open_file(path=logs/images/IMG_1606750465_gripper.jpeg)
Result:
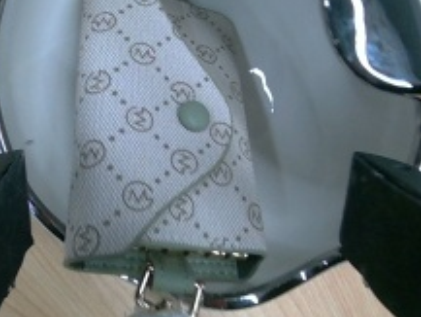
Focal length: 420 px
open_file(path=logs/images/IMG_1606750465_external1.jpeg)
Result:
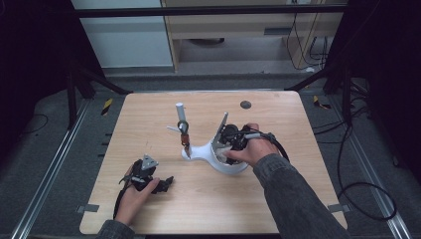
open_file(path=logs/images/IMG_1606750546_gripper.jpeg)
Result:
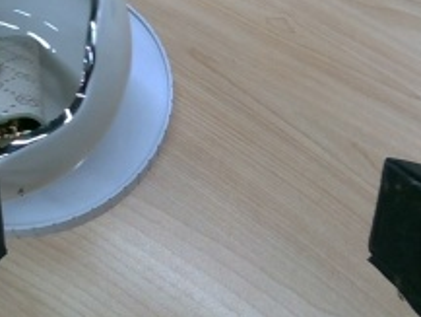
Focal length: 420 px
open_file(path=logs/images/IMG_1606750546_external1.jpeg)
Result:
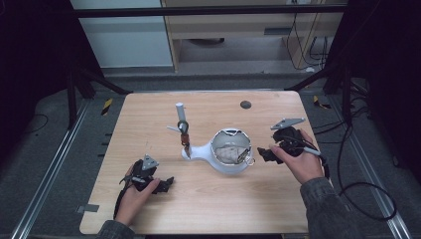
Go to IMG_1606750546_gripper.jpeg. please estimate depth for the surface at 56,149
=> 5.7 inches
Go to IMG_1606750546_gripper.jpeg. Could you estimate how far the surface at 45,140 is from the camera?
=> 5.5 inches
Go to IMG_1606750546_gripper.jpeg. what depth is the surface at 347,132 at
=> 10.7 inches
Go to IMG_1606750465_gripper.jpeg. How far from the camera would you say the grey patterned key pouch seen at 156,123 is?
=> 4.9 inches
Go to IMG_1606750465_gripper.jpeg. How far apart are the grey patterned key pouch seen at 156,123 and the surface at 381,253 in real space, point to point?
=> 2.7 inches
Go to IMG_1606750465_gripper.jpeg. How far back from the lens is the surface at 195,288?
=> 4.9 inches
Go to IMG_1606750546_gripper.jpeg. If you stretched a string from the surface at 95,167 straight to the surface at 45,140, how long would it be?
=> 3.1 inches
